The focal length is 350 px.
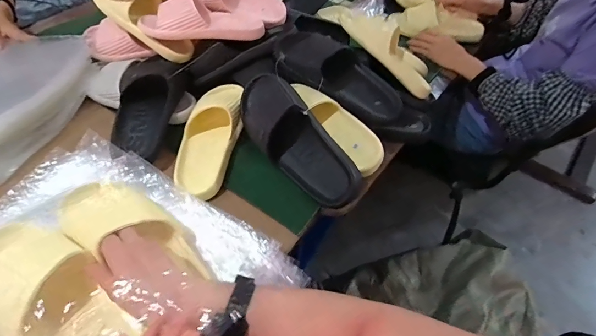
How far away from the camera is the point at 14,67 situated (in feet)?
2.403

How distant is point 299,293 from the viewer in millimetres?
387

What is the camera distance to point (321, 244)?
4.884 feet

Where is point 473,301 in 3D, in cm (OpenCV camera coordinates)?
(51.0, 38.8, 102.1)

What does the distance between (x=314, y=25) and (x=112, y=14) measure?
1.362ft

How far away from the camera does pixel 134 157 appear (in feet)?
1.882

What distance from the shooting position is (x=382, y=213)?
4.834 feet

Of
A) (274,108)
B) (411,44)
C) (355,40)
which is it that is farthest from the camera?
(411,44)

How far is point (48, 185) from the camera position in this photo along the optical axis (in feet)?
1.839

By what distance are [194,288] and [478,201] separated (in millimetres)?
1478

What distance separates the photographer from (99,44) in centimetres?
77.3

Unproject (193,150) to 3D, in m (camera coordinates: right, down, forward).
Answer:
(-0.183, -0.030, 0.616)

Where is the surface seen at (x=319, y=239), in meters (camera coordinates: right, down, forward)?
(0.090, 0.304, 1.487)

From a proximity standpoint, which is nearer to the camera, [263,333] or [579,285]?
[263,333]

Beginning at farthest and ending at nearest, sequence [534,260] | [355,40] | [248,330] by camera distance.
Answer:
[534,260] → [355,40] → [248,330]

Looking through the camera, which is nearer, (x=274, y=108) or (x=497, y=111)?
(x=274, y=108)

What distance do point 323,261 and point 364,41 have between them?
3.281 feet

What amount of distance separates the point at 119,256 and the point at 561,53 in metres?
0.969

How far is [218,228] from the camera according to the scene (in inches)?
20.57

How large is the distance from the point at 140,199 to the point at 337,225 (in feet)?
3.562

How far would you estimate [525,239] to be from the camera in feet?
5.002

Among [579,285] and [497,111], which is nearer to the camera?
[497,111]

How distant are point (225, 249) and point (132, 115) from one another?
0.319 metres
